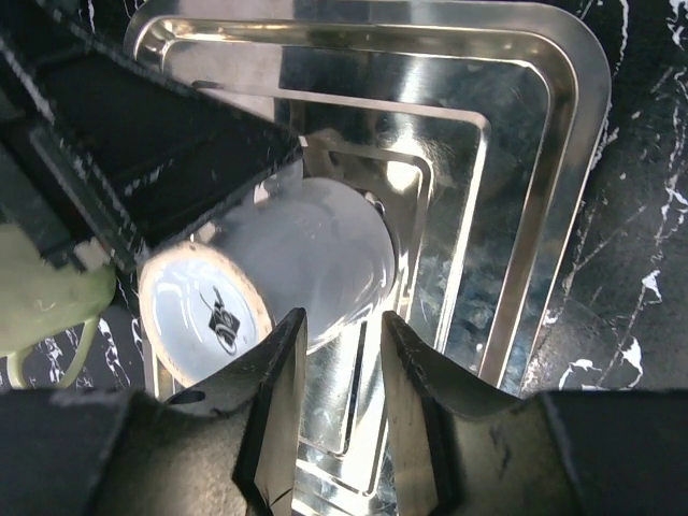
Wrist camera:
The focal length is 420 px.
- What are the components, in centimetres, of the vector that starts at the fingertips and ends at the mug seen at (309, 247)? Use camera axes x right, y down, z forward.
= -1.3, -2.5, 1.2
